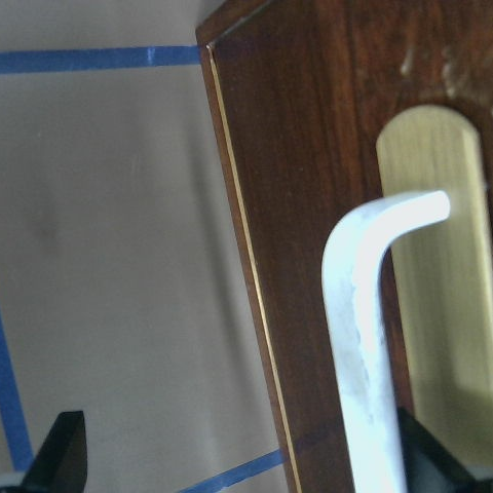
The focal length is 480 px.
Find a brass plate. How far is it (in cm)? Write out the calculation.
Location: (428, 148)
Opposite edges: (423, 105), (469, 464)
Apparent size = √((469 - 423)² + (464 - 105)²) = 362 px
True size ≈ 10.0 cm
Distance = focal length × true size / apparent size = 480 × 10.0 / 362 = 13.3 cm
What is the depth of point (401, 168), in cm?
13.5
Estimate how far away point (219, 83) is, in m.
0.245
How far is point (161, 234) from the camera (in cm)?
25.7
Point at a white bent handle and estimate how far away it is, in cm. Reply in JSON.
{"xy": [359, 240], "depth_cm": 11.9}
